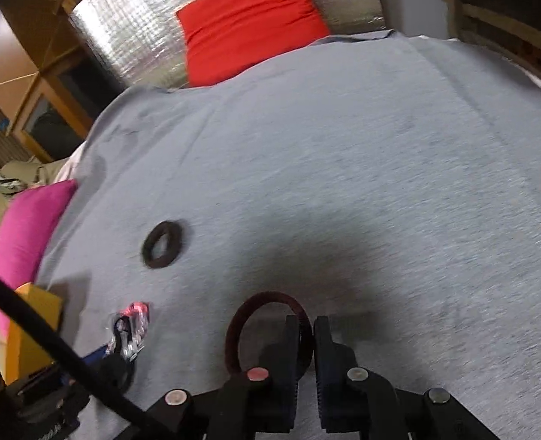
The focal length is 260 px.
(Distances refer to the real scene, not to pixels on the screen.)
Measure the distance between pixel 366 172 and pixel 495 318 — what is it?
0.428 feet

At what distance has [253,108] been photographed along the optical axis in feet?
1.09

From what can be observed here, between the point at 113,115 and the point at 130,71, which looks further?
the point at 130,71

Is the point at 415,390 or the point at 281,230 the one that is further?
the point at 281,230

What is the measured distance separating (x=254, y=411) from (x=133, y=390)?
0.15 metres

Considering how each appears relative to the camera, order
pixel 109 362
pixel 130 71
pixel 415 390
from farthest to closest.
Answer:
1. pixel 130 71
2. pixel 109 362
3. pixel 415 390

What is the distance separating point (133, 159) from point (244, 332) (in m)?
0.44

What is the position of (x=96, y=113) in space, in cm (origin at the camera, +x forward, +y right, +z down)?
(83.5, -70.6, -44.7)

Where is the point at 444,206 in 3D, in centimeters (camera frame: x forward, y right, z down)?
(14.0, 10.8, -1.2)

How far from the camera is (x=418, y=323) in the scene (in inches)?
4.30

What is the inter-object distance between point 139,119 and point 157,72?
19.95 inches

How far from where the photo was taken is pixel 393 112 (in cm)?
21.1

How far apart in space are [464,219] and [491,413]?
0.371 ft

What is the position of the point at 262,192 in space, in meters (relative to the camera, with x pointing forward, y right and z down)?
(0.212, -0.006, -0.022)

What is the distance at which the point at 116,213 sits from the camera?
13.56 inches

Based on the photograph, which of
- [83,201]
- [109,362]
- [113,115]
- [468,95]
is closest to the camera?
[109,362]

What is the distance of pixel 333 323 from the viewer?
129mm

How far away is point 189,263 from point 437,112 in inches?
9.81

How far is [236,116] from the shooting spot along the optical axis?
337 millimetres

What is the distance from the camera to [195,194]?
256 mm

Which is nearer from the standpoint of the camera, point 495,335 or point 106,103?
point 495,335

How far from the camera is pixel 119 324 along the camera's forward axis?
0.19 metres

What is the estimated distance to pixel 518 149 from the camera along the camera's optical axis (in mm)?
136
